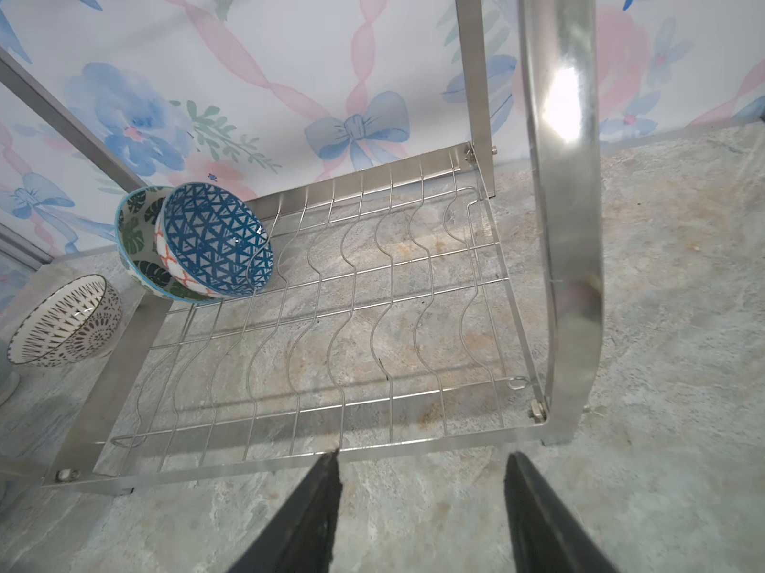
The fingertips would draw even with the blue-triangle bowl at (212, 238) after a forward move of 28.9 centimetres.
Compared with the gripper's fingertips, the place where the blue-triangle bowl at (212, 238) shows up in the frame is higher.
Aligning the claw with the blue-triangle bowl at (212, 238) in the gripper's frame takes 23.3 centimetres to the left and 3.1 centimetres down.
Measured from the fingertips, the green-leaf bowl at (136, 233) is 34.8 centimetres away.
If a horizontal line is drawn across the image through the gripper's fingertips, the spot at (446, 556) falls below it.
